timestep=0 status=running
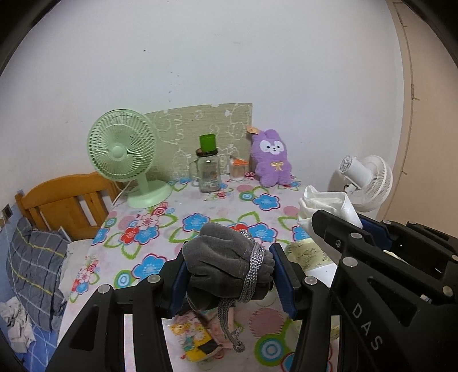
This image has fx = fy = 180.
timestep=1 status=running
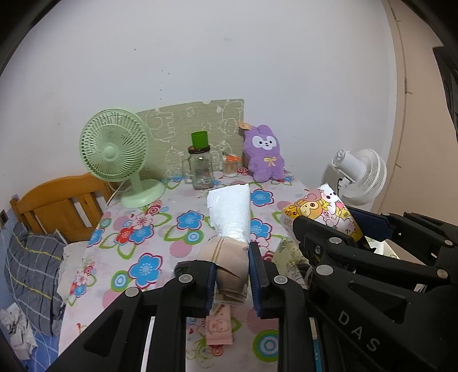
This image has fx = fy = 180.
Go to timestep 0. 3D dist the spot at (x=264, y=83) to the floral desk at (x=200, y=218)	0.535 m.
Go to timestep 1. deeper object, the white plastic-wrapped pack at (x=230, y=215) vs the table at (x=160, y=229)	The table.
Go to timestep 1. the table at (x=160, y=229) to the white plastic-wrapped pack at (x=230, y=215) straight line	0.361 m.
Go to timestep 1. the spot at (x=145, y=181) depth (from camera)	0.620 m.
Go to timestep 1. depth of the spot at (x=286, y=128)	0.674 m.
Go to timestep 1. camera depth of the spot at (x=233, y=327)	0.228 m.
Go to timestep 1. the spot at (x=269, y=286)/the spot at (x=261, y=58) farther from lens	The spot at (x=261, y=58).
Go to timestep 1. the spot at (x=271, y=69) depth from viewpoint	0.525 m.
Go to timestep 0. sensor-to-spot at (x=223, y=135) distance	0.639 m.
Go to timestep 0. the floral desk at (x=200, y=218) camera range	0.476 m.
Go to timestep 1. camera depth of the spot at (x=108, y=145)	0.355 m.
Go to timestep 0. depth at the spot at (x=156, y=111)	0.543 m.
